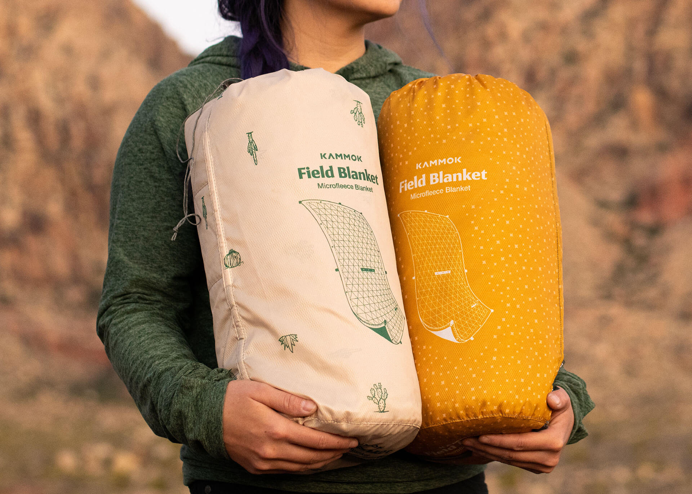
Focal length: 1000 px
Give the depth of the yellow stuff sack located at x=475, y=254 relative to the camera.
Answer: 108.4 centimeters
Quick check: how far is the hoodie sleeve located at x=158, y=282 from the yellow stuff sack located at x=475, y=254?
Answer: 36.1 centimeters
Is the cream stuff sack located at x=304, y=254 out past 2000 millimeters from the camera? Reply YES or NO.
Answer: NO
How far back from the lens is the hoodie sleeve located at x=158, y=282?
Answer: 114.1 centimeters
